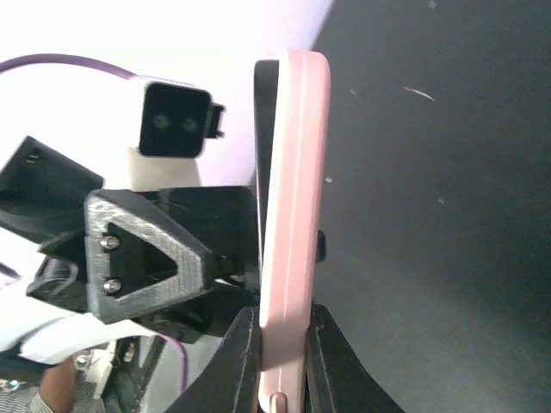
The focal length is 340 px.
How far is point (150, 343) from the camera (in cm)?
87.2
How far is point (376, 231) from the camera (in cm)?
29.5
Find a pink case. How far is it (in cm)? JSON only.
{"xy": [305, 77], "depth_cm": 7.5}
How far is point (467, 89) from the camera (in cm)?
25.8
